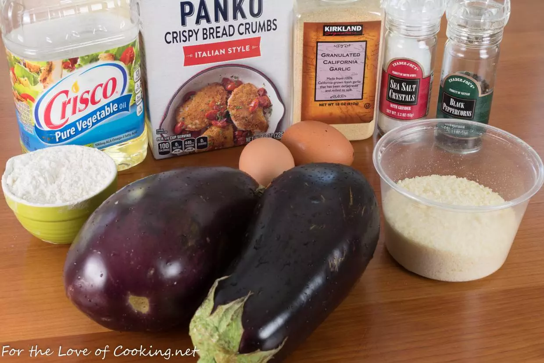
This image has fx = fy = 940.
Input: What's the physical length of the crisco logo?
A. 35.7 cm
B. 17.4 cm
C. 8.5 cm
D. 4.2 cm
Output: C
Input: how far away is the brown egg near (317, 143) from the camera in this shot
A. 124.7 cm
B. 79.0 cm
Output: B
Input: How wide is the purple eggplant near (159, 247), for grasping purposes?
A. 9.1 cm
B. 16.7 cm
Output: A
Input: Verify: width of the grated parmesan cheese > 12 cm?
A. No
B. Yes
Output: A
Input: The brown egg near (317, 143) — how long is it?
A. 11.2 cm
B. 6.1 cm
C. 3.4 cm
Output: B
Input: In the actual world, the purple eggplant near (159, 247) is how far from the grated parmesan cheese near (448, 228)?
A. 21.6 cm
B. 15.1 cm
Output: A
